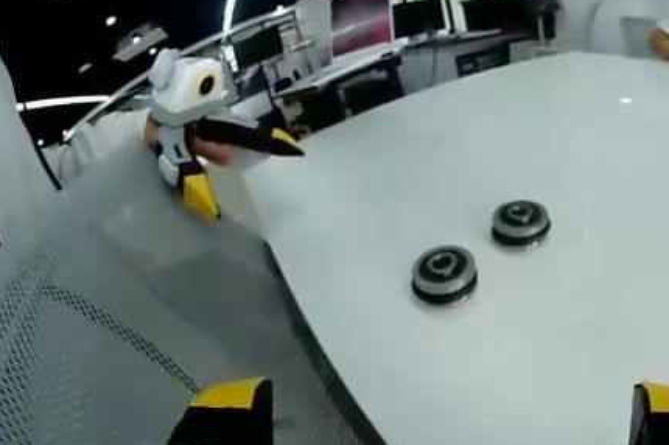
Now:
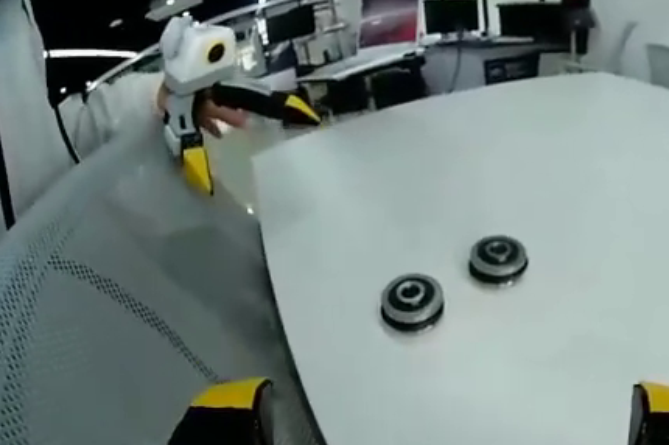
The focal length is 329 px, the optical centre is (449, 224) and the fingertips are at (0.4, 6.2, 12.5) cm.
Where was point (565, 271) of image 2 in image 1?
[585, 227]
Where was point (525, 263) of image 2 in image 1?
[547, 223]
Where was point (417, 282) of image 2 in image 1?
[448, 253]
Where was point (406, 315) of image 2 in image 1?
[440, 286]
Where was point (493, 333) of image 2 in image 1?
[530, 293]
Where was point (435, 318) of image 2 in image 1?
[469, 287]
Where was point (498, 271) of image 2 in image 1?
[522, 232]
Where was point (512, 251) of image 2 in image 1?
[534, 212]
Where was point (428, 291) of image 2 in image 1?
[460, 261]
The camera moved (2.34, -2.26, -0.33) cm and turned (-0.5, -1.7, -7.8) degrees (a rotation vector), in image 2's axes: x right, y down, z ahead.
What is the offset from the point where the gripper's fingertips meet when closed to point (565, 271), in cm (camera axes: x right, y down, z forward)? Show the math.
Same point in image 1: (585, 227)
Lens distortion: too large to triangulate
Estimated depth ~ 24.4 cm
Right of the camera ~ 9.1 cm
Down from the camera ~ 3.7 cm
Offset = (right, down, depth) - fingertips = (9.1, 3.7, 24.4) - (0.4, 6.2, 12.5) = (8.7, -2.5, 11.9) cm
Between the fingers? no
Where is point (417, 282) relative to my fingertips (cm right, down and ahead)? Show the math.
Same point in image 1: (448, 253)
Lens distortion: small
Without the rotation = (448, 253) rotated by (0.5, 1.7, 7.8) degrees = (454, 250)
Disparity in x = 454 - 417 = 37 px
Pixels from centre = 454 - 449 = 5 px
Depth = (focal length * move right - pixels from centre * move ahead) / disparity = (329 * 2.34 - 5 * (-0.33)) / 37 = (769.86 - (-1.65)) / 37 = 771.51 / 37 = 20.9 cm
Right of the camera = (x - centre x) * depth / focal length = (417 - 449) * 20.9 / 329 = -2.0 cm
Down from the camera = (y - centre y) * depth / focal length = (282 - 224) * 20.9 / 329 = 3.7 cm
Offset = (right, down, depth) - fingertips = (-2.0, 3.7, 20.9) - (0.4, 6.2, 12.5) = (-2.4, -2.5, 8.4) cm
Between the fingers? no
